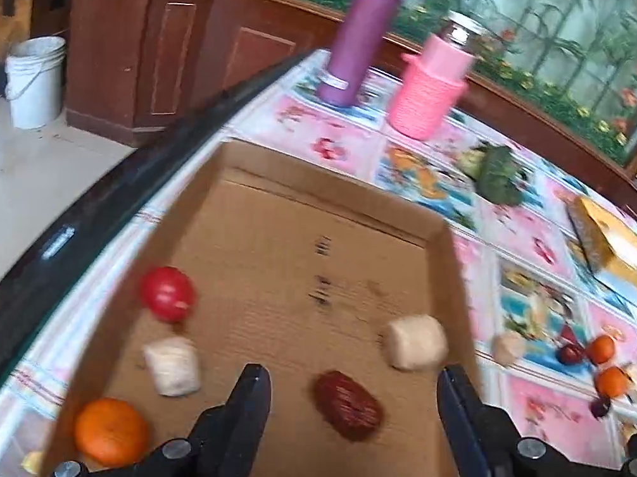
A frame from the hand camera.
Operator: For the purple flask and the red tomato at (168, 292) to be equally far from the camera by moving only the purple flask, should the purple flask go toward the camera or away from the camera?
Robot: toward the camera
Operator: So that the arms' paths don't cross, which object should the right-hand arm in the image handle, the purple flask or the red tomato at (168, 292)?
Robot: the purple flask
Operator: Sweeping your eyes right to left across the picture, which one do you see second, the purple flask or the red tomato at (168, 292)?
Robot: the red tomato
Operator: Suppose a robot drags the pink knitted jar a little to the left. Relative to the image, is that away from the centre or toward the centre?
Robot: toward the centre
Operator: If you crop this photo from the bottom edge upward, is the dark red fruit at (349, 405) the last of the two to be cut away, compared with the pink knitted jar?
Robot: no
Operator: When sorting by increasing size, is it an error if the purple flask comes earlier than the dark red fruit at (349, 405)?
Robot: yes
